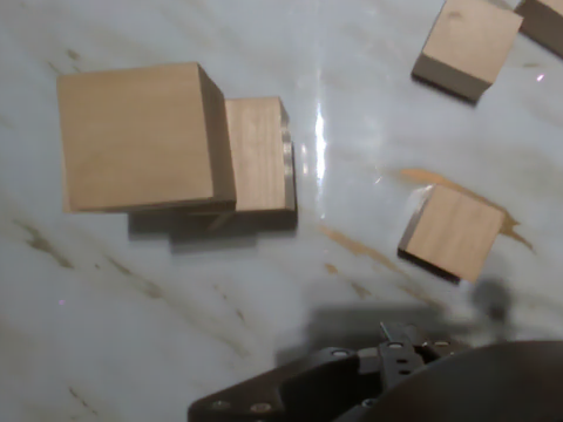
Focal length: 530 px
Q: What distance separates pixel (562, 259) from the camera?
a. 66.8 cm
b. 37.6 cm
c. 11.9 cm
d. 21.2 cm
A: b
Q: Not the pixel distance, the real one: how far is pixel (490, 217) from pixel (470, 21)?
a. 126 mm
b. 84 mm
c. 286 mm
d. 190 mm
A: a
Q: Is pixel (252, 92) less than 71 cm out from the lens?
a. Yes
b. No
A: a
